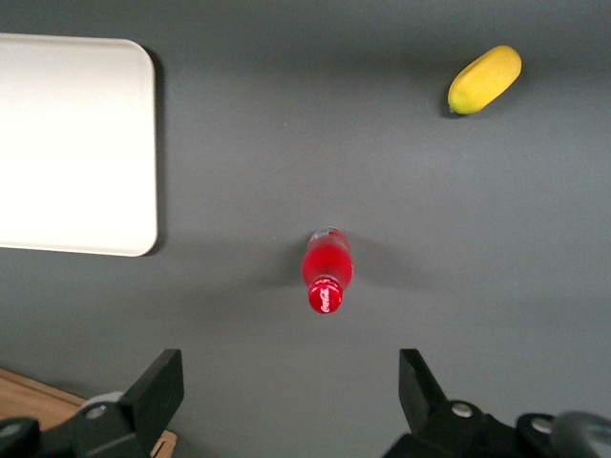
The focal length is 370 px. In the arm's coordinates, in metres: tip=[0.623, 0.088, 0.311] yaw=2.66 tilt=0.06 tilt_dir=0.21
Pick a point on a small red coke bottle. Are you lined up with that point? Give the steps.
Small red coke bottle: pixel (327, 261)
Where the gripper would land: (312, 237)
Error right in the image: about 0.016 m
Error up in the image: about -0.007 m
Image right, in the arm's axes = (cos(yaw), sin(yaw)) = (cos(2.66), sin(2.66)) = (-0.886, 0.463)
Image up, in the arm's axes = (-sin(yaw), cos(yaw)) = (-0.463, -0.886)
Move = error right * image right + error up * image up = 0.016 * (-0.886, 0.463) + (-0.007) * (-0.463, -0.886) = (-0.011, 0.014) m
Goal = tip + move = (0.623, 0.088) + (-0.011, 0.014) = (0.612, 0.102) m
Distance to move = sqrt((-0.011)^2 + 0.014^2) = 0.018 m
Lined up (within 0.02 m)? 0.018 < 0.02, so yes
